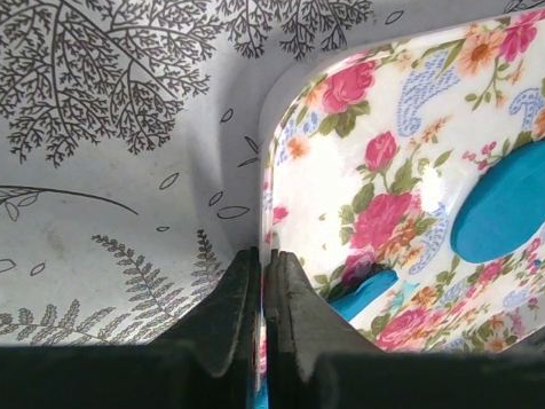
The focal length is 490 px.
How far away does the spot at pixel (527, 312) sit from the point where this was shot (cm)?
30 centimeters.
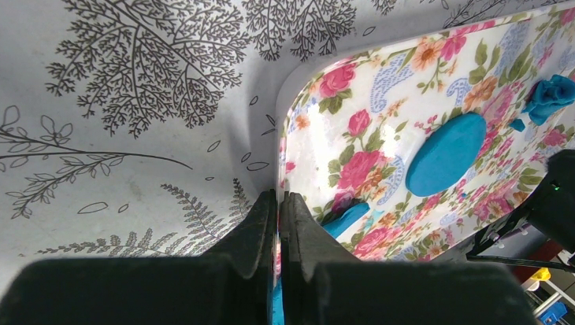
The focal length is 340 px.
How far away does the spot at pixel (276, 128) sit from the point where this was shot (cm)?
13 centimeters.
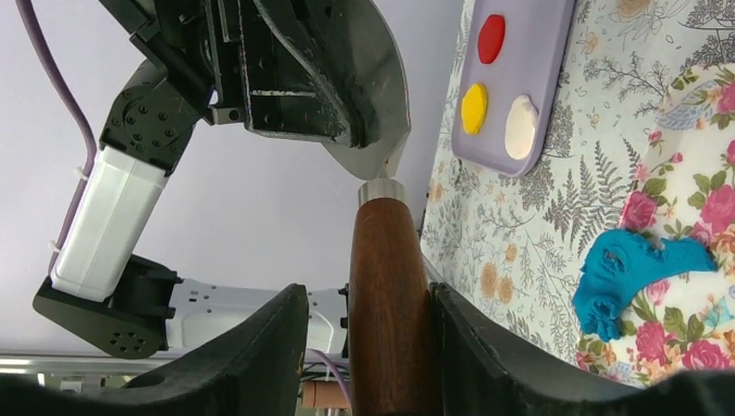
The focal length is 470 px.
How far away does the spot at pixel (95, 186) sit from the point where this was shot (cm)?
38 centimeters.
